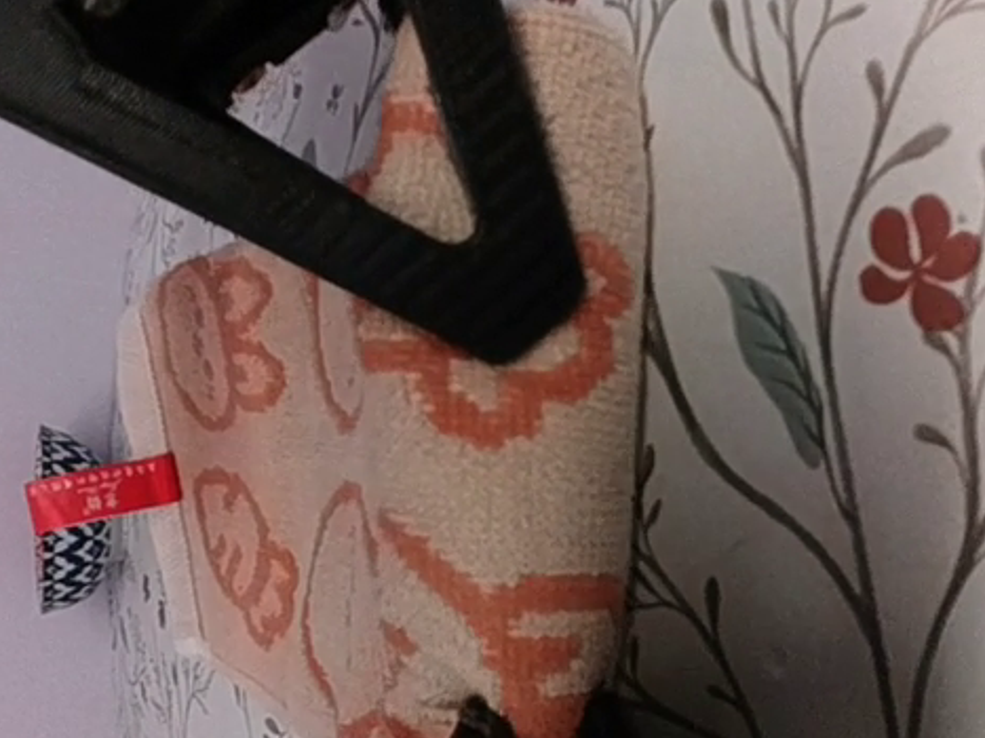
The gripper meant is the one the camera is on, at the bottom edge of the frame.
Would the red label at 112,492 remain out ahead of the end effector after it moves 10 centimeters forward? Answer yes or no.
no
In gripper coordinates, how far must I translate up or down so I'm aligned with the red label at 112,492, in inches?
1.0 inches down
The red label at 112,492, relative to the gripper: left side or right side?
left
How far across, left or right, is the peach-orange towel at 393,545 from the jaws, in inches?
0.8 inches to the left
